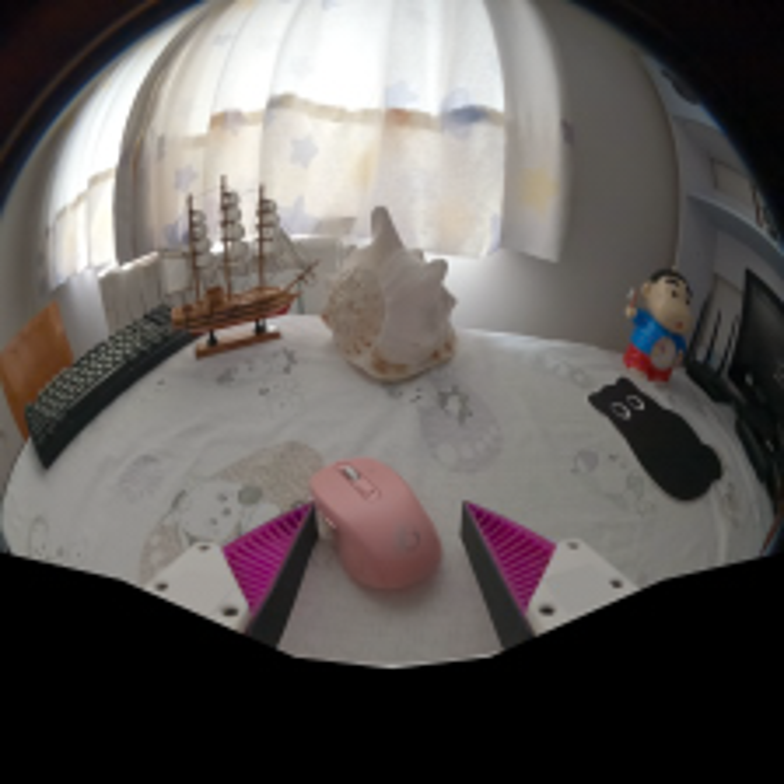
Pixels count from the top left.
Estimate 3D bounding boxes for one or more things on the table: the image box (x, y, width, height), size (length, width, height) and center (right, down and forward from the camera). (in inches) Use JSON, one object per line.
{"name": "pink computer mouse", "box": [312, 458, 129, 130], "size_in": [3.5, 2.3, 1.4], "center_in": [-0.4, 3.4, 7.2]}

